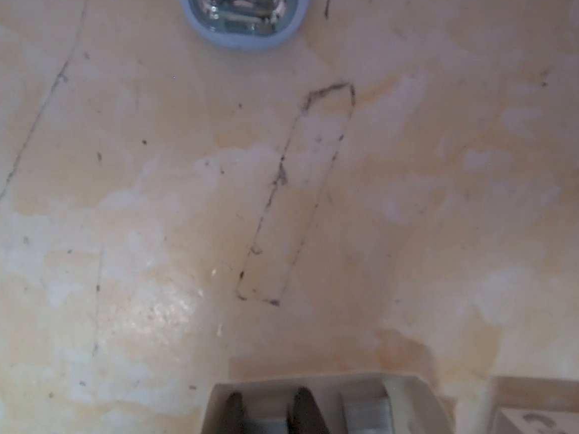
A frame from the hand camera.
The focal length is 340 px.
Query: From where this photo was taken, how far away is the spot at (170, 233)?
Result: around 88 mm
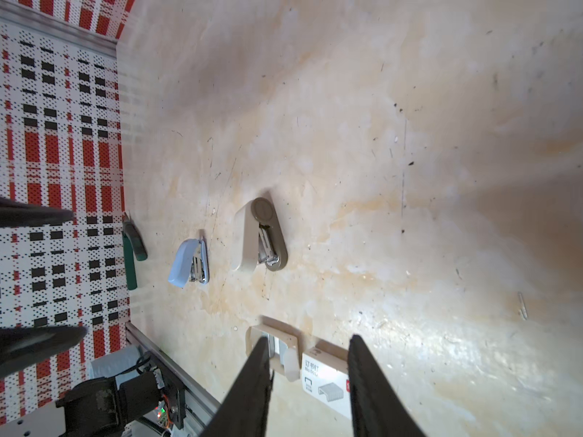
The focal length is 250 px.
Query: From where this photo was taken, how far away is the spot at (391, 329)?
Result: around 164 mm
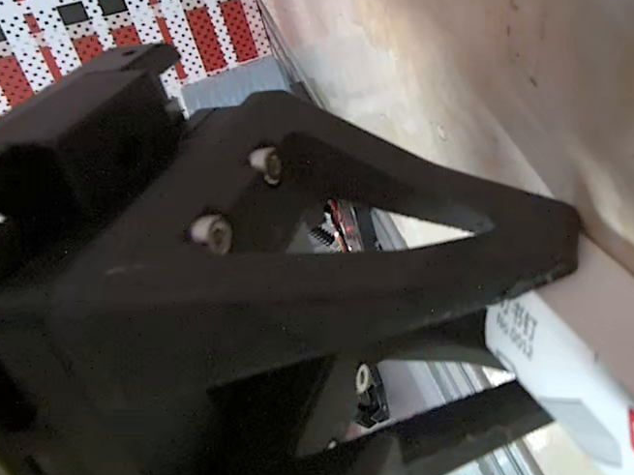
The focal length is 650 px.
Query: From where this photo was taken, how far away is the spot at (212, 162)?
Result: around 141 mm
